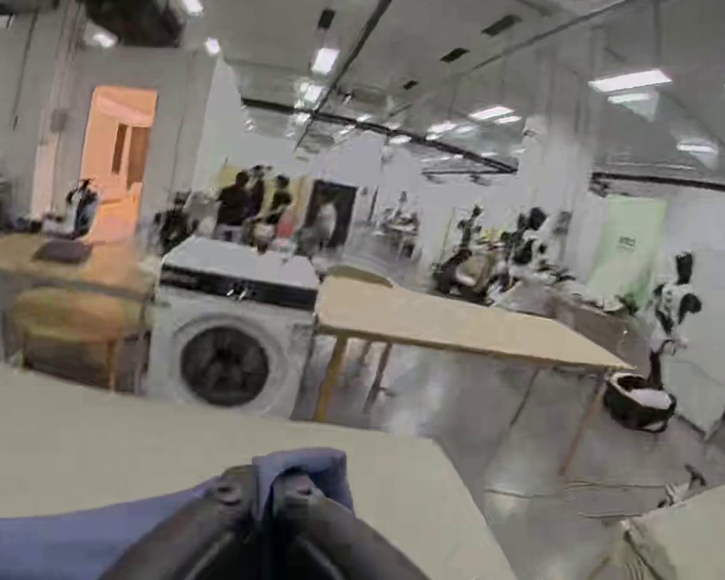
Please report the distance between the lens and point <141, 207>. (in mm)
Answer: 5445
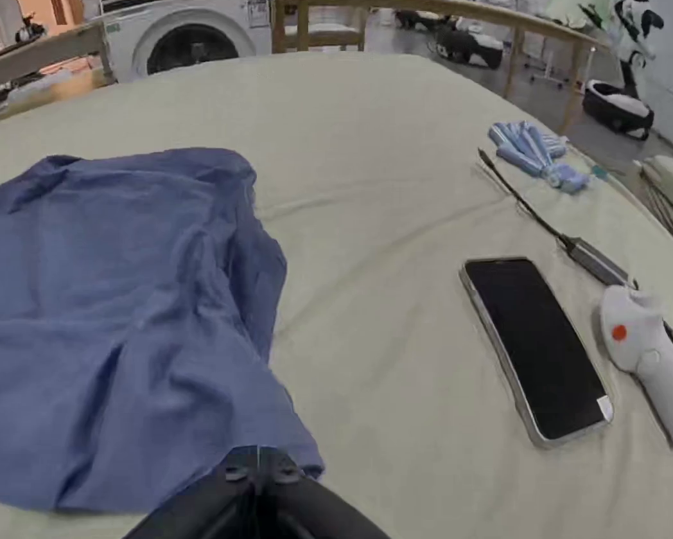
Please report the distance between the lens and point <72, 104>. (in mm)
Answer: 637
